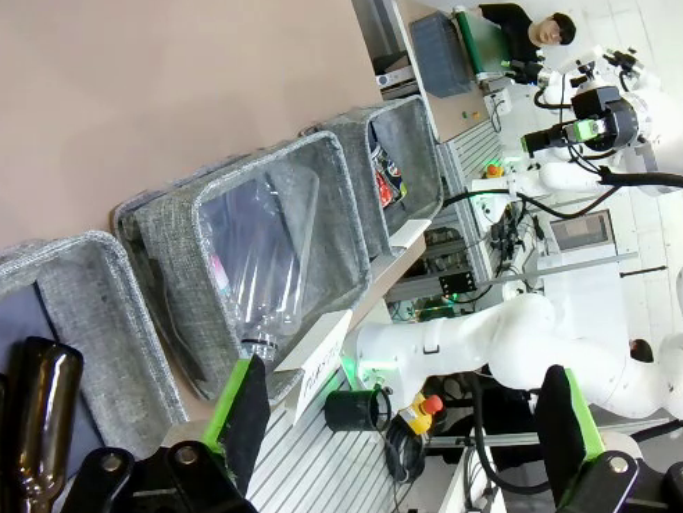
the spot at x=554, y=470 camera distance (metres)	0.11
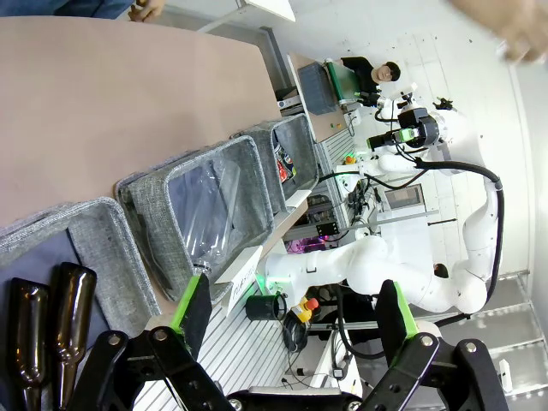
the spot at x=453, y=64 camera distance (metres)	2.55
